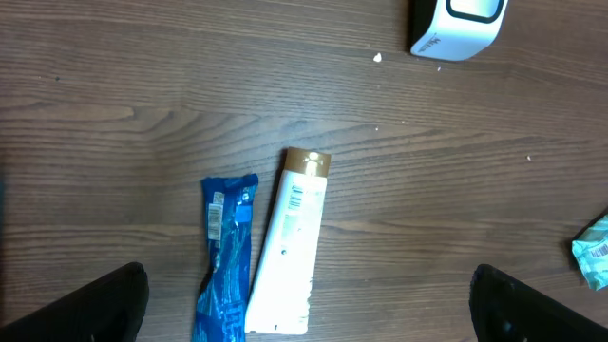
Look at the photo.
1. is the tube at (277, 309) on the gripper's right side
No
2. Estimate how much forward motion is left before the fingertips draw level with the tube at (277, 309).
That'd be 17.0 cm.
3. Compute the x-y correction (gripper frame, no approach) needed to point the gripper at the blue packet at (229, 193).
You'd move 7.8 cm left and 8.8 cm down.
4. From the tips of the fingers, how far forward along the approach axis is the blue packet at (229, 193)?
About 20.5 cm, forward only.
